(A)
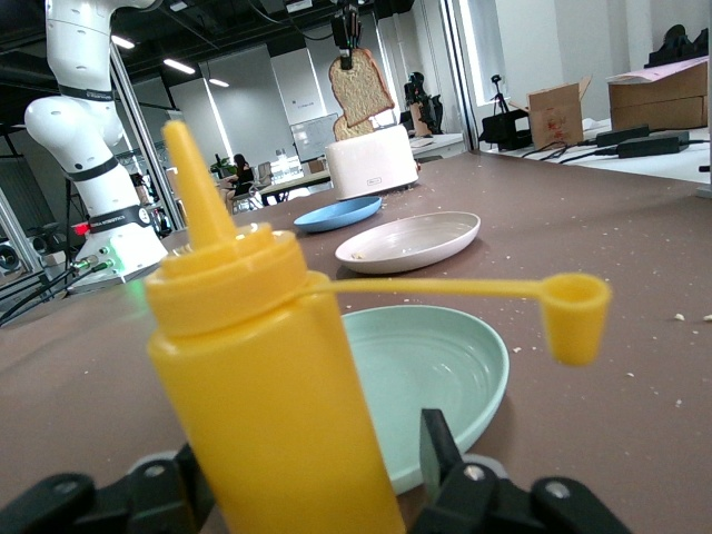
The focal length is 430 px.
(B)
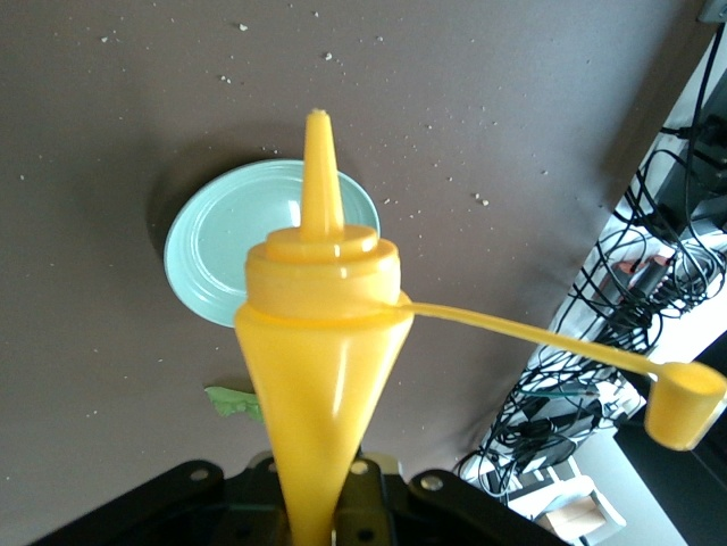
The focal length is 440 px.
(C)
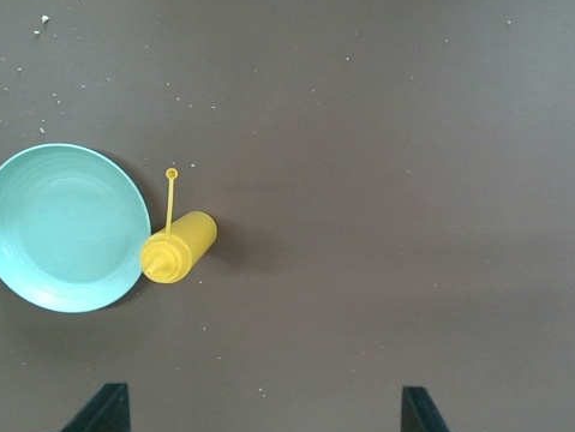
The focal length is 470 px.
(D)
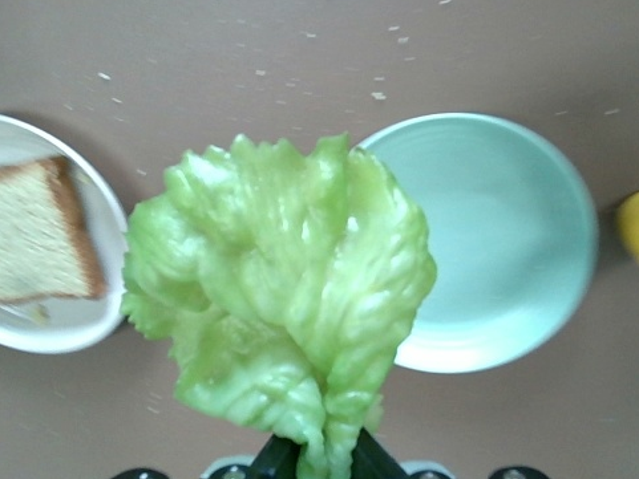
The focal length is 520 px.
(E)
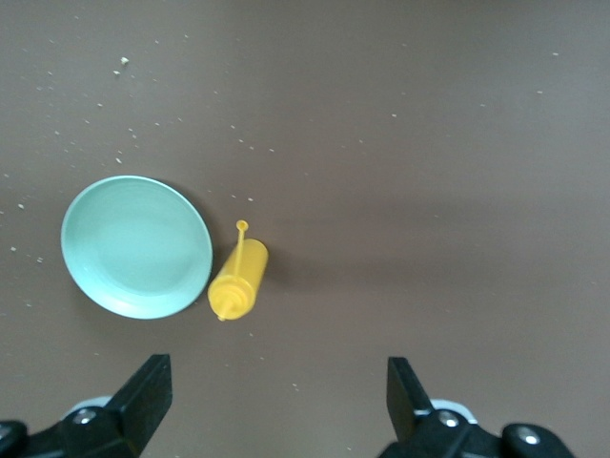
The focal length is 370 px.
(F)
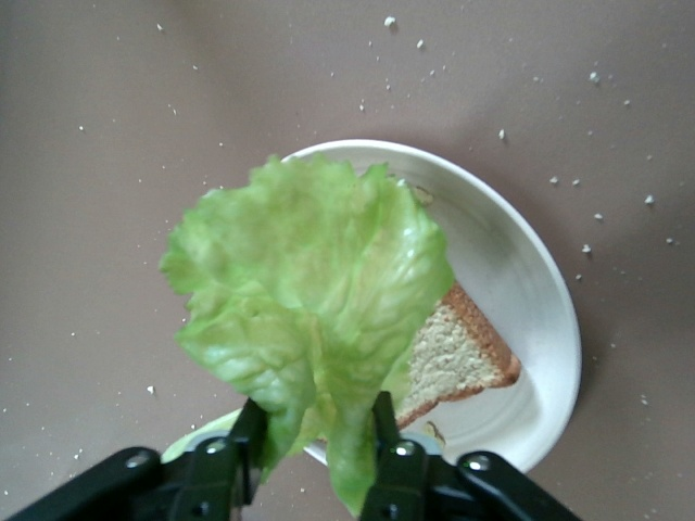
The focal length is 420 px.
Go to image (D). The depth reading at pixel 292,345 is thirteen centimetres.
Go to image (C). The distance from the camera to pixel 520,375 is fifty-eight centimetres.
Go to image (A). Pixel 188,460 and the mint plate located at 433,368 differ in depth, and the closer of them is pixel 188,460.
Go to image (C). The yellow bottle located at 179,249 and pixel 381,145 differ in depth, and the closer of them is the yellow bottle located at 179,249.
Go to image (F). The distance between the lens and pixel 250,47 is twenty-three centimetres.
